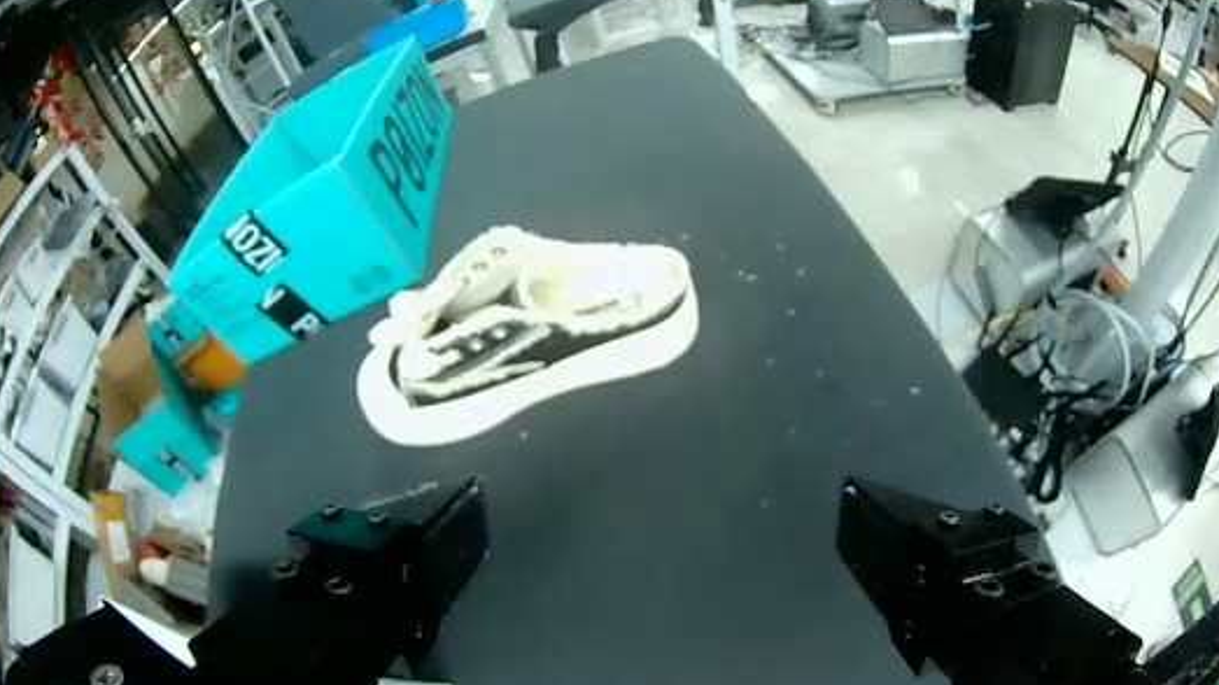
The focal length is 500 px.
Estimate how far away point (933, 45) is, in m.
1.55
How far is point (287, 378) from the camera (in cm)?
41.4
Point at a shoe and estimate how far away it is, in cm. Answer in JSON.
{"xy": [525, 339], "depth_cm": 27.4}
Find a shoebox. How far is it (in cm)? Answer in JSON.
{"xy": [322, 222], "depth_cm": 36.2}
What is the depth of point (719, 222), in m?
0.41
